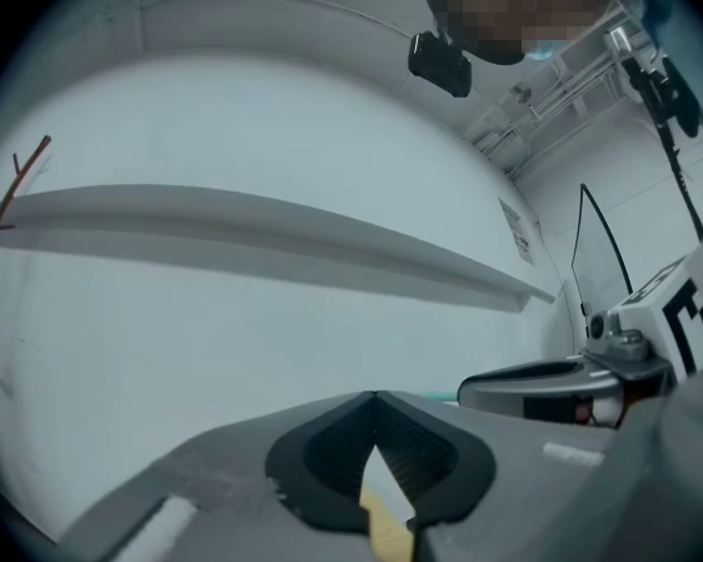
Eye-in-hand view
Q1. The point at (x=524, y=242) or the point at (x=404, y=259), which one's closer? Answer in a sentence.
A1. The point at (x=404, y=259) is nearer the lens.

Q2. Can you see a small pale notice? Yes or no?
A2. Yes

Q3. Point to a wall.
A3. (x=277, y=333)

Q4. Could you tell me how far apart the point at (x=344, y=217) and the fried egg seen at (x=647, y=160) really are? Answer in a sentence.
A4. I don't see a fried egg.

